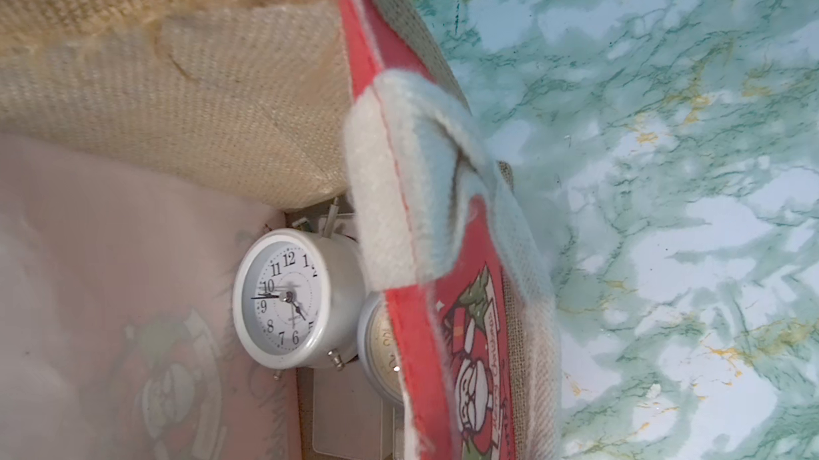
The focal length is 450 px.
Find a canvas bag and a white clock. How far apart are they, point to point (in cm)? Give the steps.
Canvas bag: at (161, 43), depth: about 11.7 cm
White clock: at (298, 283), depth: about 27.7 cm
Gap in the image plane: about 6.6 cm
Depth gap = 27.7 - 11.7 = 16.0 cm
Straight-line distance = sqrt(gap in the image plane^2 + depth gap^2) = sqrt(6.6^2 + 16.0^2) = 17.3 cm
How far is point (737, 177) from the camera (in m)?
0.293
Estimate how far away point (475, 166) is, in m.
0.091
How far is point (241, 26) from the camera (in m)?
0.112
